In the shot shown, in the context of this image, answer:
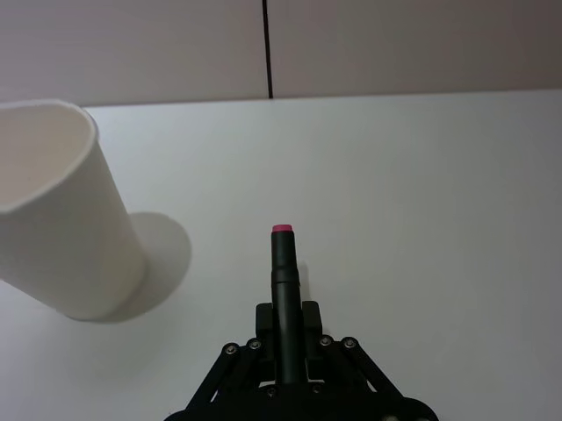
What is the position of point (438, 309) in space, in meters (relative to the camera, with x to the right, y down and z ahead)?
(0.118, 0.073, 0.254)

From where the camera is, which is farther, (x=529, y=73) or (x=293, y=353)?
(x=529, y=73)

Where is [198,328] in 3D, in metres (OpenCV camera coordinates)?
(-0.058, 0.084, 0.245)

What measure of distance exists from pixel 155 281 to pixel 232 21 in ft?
0.882

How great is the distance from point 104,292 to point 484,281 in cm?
27.9

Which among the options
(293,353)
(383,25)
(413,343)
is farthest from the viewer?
(383,25)

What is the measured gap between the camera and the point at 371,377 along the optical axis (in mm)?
129

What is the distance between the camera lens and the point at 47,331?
241 mm

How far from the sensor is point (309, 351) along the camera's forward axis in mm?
146

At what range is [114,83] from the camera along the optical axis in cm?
40.6

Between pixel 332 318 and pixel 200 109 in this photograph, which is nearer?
pixel 332 318

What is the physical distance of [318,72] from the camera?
403mm

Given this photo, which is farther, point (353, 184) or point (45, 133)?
point (353, 184)

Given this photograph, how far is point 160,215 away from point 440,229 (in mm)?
241

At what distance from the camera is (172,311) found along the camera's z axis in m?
0.252

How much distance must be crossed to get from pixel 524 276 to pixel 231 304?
229mm

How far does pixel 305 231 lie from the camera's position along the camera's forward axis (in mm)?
291

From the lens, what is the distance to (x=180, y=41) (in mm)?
369

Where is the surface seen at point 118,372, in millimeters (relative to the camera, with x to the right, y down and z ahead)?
(-107, 108, 228)

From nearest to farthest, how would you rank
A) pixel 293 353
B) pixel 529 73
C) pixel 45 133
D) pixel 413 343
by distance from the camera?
pixel 293 353, pixel 45 133, pixel 413 343, pixel 529 73

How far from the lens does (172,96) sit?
0.422 metres

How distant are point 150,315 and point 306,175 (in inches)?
7.02

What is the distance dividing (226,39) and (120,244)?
0.254m
